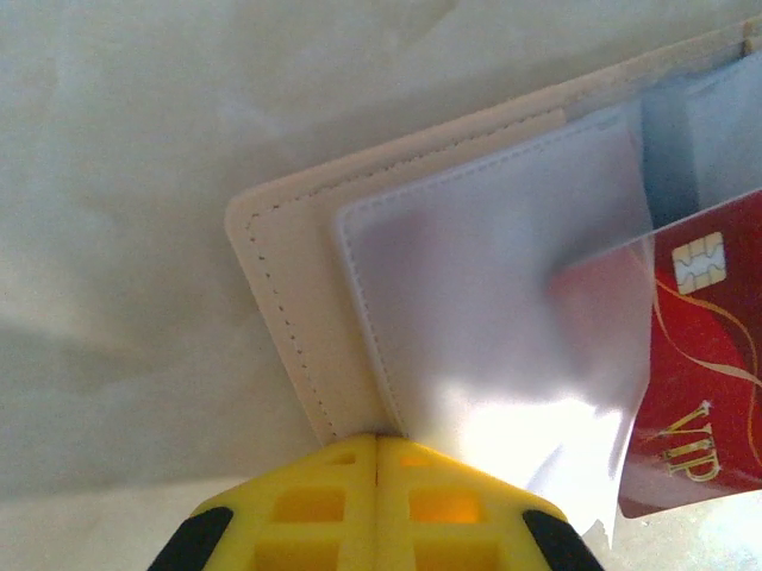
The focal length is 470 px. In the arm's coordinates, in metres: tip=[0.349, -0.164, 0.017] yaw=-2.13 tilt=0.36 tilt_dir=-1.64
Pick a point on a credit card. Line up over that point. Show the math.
Credit card: at (701, 391)
Where the gripper would land: (372, 451)
Offset right in the image: about 0.065 m
Offset up in the image: about 0.013 m
Image right, in the arm's axes = (cos(yaw), sin(yaw)) = (cos(-2.13), sin(-2.13)) = (-0.531, -0.848)
Image up, in the arm's axes = (-sin(yaw), cos(yaw)) = (0.848, -0.531)
Move = offset right * image right + offset up * image up = 0.065 * (-0.531, -0.848) + 0.013 * (0.848, -0.531) = (-0.023, -0.062) m
Target = tip + move = (0.349, -0.164) + (-0.023, -0.062) = (0.326, -0.226) m
Length of the move = sqrt((-0.023)^2 + (-0.062)^2) = 0.066 m
Lined up to begin with (within 0.02 m)? 0.066 >= 0.02, so no
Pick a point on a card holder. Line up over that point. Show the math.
Card holder: at (292, 297)
Where the gripper would land: (372, 451)
Offset right in the image: about -0.016 m
Offset up in the image: about 0.036 m
Image right, in the arm's axes = (cos(yaw), sin(yaw)) = (cos(-2.13), sin(-2.13)) = (-0.531, -0.848)
Image up, in the arm's axes = (-sin(yaw), cos(yaw)) = (0.848, -0.531)
Move = offset right * image right + offset up * image up = -0.016 * (-0.531, -0.848) + 0.036 * (0.848, -0.531) = (0.039, -0.006) m
Target = tip + move = (0.349, -0.164) + (0.039, -0.006) = (0.388, -0.170) m
Length of the move = sqrt(0.039^2 + (-0.006)^2) = 0.039 m
Lined up to begin with (within 0.02 m)? 0.039 >= 0.02, so no
